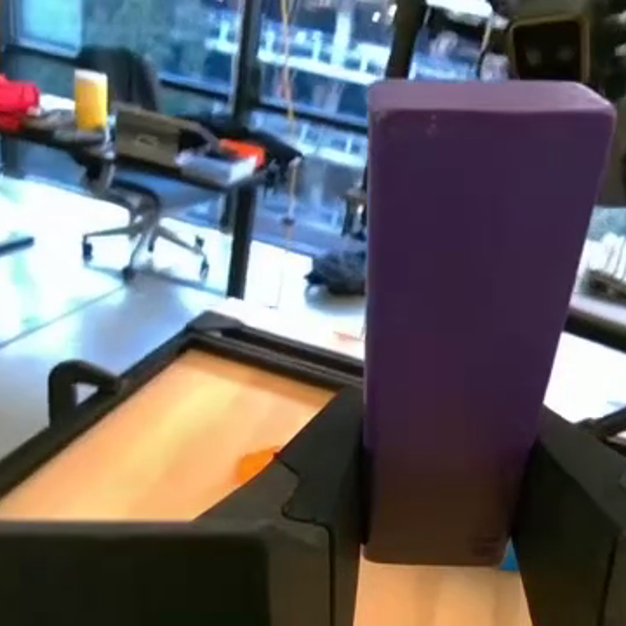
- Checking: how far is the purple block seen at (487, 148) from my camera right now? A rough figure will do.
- 0.06 m
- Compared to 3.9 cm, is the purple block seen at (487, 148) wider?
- no
